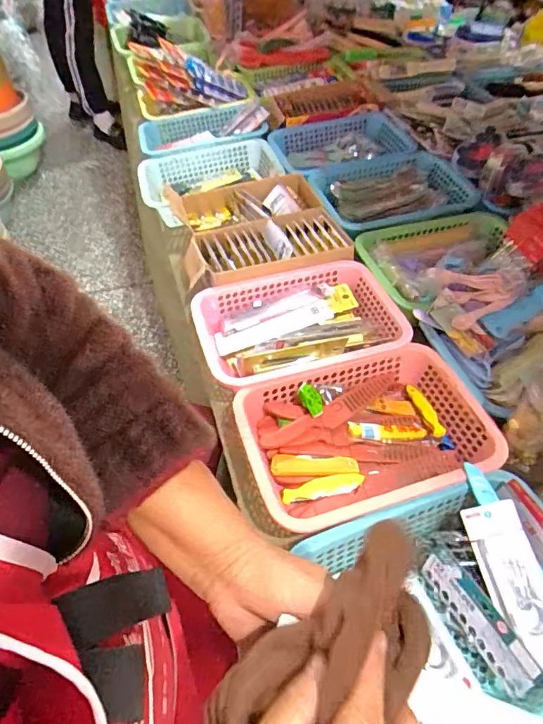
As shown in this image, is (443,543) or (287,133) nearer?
(443,543)

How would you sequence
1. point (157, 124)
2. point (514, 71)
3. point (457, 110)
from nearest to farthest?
point (457, 110) → point (157, 124) → point (514, 71)

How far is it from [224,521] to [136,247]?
1396 mm

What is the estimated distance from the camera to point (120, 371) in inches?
12.71

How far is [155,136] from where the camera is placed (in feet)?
4.11

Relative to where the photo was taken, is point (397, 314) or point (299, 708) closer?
point (299, 708)

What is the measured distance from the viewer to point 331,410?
64.8 cm

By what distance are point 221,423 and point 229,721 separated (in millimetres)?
458

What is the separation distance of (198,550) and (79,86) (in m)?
2.20

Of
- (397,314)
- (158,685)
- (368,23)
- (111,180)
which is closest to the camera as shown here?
(158,685)

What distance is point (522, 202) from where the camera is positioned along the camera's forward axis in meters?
0.90

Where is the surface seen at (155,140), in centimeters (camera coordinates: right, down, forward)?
(-31.0, -59.4, 125.9)

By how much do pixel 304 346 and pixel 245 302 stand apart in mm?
161

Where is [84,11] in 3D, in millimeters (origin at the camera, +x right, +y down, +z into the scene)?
(-689, -1290, 1729)

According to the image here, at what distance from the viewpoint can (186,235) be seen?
3.253ft

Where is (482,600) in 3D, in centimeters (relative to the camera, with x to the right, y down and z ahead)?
(21.7, 24.5, 48.2)

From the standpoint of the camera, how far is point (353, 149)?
1129 millimetres

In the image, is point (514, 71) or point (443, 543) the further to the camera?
point (514, 71)

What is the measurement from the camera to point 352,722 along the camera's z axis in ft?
0.72

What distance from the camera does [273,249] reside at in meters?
0.85

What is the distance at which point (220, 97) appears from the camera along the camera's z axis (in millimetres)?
1250

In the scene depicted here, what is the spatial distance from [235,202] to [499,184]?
0.51 metres

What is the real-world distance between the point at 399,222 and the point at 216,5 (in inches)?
42.34
